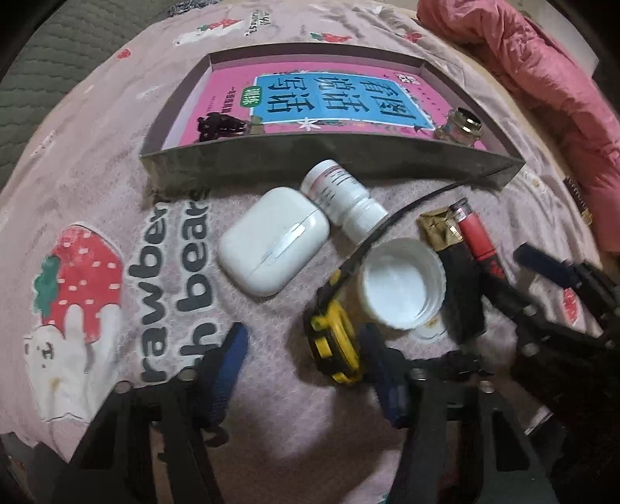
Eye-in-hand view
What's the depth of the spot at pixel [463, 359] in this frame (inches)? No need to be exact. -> 4
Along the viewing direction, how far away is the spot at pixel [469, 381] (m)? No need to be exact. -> 0.11
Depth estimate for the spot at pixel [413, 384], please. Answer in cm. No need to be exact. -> 7
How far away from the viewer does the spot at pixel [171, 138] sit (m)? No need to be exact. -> 0.14
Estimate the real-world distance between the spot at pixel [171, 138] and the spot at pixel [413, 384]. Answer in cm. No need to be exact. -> 21
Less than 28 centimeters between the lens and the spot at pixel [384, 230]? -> yep
